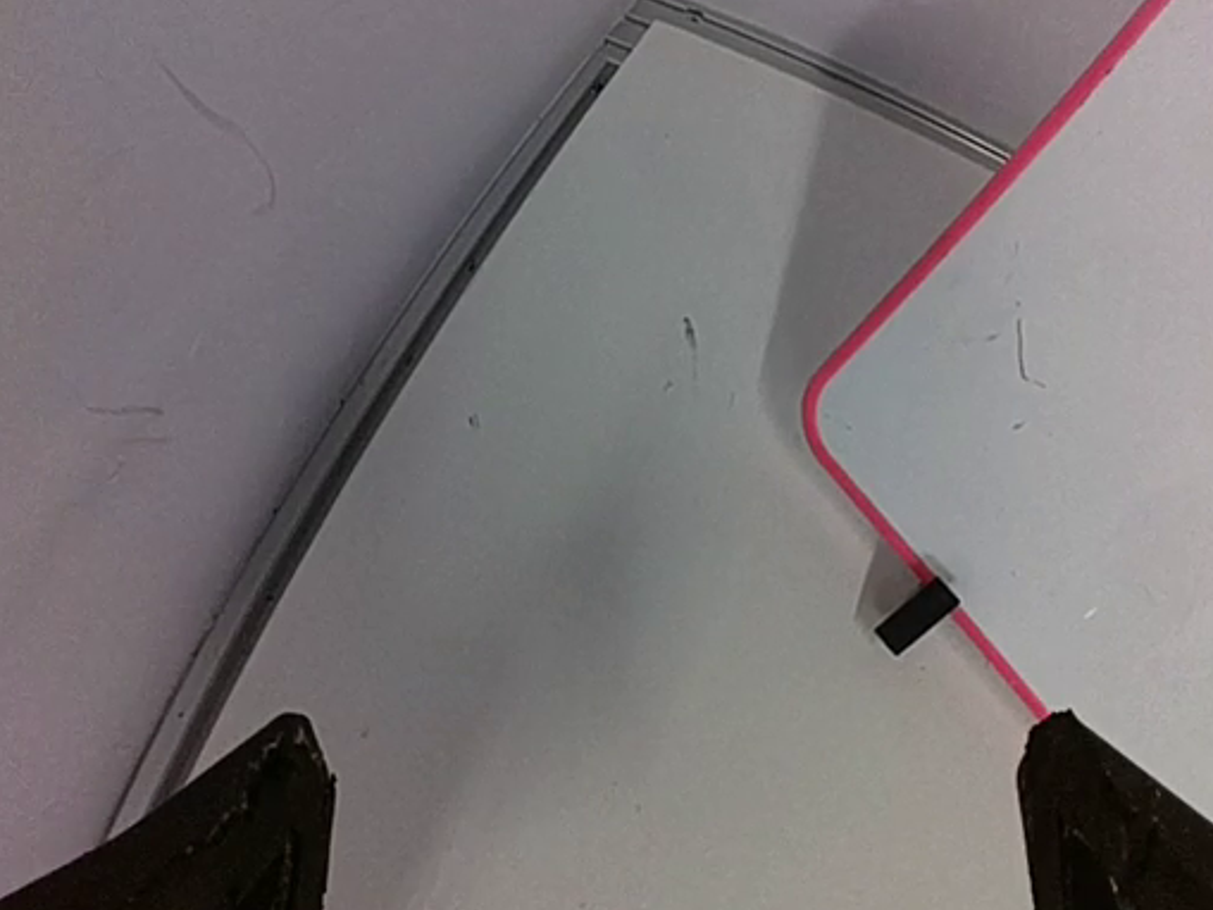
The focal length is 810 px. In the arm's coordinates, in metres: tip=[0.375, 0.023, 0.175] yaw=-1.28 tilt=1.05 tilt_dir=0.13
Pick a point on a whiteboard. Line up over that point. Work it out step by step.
Whiteboard: at (1156, 403)
Spot straight below the gripper: (545, 799)
Gap right in the image ≈ 0.164 m
Gap up in the image ≈ 0.101 m
Image right, in the arm's axes = (cos(yaw), sin(yaw)) = (cos(-1.28), sin(-1.28)) = (0.287, -0.958)
Image up, in the arm's axes = (-sin(yaw), cos(yaw)) = (0.958, 0.287)
Move = gap right × image right + gap up × image up = 0.164 × (0.287, -0.958) + 0.101 × (0.958, 0.287) = (0.144, -0.128) m
Target = tip + move = (0.375, 0.023) + (0.144, -0.128) = (0.519, -0.105) m
Distance to move = √(0.144² + (-0.128)²) = 0.193 m
Lined up before the move (within 0.02 m)? 0.193 ≥ 0.02, so no
